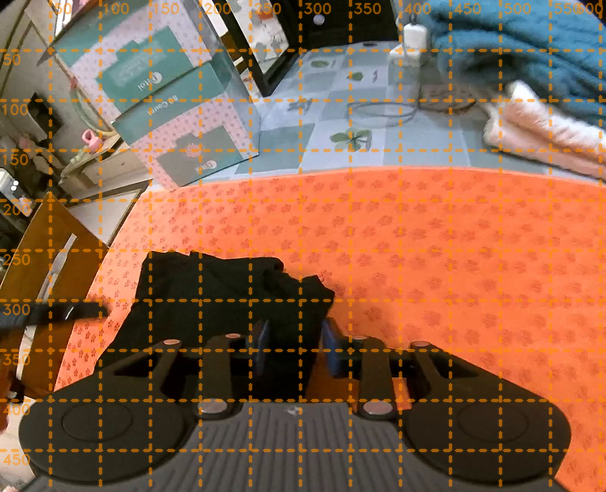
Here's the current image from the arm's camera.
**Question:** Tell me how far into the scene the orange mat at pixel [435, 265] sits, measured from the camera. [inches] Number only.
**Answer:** 8.2

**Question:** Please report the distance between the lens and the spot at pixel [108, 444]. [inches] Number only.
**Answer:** 1.5

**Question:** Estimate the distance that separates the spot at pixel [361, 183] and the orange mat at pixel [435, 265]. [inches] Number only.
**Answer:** 4.7

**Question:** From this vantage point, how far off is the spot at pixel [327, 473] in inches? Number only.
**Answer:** 1.5

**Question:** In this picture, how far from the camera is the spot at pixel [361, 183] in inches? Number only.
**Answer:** 11.0

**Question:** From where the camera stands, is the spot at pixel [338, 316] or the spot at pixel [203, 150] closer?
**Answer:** spot at pixel [338, 316]

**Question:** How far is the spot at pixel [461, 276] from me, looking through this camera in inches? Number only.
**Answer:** 7.7

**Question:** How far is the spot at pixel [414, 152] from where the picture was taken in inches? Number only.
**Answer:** 11.2

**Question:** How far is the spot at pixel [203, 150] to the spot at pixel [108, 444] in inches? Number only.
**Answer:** 14.9

